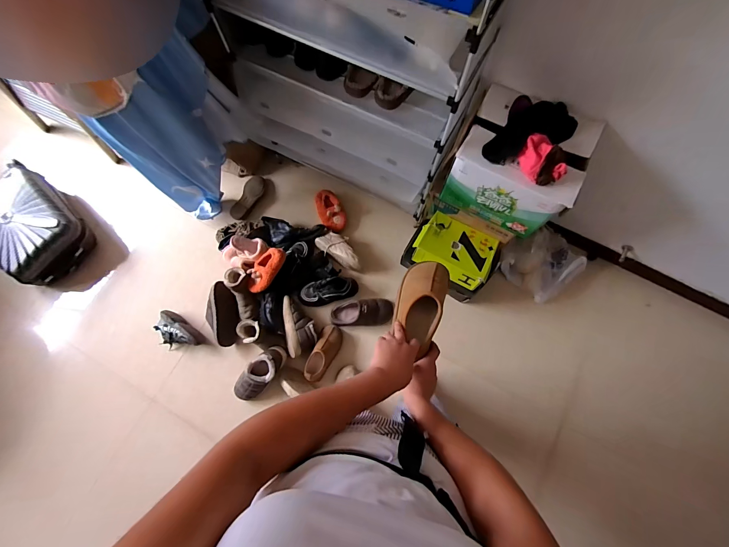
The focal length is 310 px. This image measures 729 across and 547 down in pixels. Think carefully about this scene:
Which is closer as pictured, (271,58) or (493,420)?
(271,58)

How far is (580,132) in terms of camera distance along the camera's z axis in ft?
3.396

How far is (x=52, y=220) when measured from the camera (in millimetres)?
1426

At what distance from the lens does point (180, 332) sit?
4.708 feet

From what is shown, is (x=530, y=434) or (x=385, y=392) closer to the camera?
(x=385, y=392)

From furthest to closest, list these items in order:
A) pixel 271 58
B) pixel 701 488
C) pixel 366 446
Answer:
pixel 701 488, pixel 271 58, pixel 366 446

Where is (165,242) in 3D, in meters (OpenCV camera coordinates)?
(-1.036, -0.161, 1.635)

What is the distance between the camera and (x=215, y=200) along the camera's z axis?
5.048 feet

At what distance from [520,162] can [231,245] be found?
3.980 ft

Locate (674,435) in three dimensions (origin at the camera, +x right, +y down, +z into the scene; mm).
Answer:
(1397, 731, 1415)

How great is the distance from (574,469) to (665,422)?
0.463 metres

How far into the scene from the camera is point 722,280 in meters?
1.298

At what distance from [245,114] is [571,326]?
5.978 ft

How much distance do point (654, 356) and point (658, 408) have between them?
239 millimetres

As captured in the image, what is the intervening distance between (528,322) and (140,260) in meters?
2.081

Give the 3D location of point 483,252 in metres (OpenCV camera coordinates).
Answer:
(0.492, -0.087, 1.304)

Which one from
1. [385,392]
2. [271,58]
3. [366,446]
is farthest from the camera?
[271,58]

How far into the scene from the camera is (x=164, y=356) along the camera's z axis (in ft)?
4.825

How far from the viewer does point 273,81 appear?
1.117m

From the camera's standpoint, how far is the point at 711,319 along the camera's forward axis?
1.368m

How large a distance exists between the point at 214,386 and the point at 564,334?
1.779 m

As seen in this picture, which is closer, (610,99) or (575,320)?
(610,99)

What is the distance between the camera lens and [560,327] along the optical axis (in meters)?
1.647
